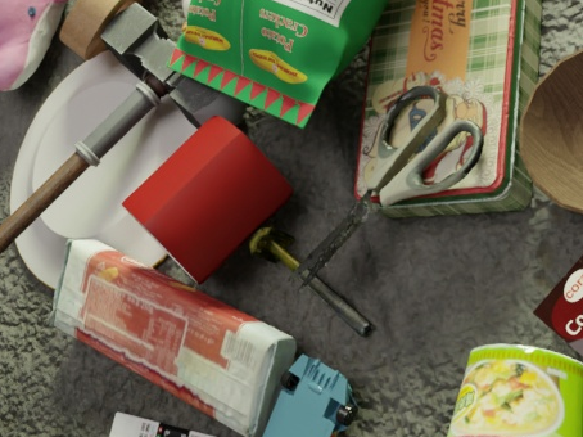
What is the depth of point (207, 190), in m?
0.84
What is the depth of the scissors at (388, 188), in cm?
78.6
